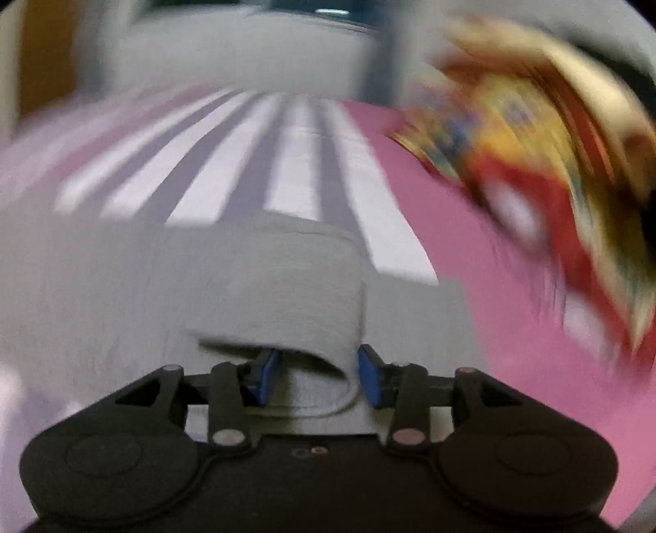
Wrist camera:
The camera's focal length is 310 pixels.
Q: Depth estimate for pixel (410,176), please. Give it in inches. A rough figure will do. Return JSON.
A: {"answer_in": 19}
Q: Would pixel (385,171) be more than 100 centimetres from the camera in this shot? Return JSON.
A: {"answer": false}
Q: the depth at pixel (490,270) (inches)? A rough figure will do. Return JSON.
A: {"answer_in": 13}
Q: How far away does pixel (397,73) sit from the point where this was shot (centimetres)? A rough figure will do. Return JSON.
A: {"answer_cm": 151}
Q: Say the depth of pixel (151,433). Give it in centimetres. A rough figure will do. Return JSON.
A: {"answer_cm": 5}
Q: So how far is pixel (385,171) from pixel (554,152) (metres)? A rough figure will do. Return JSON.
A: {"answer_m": 0.28}
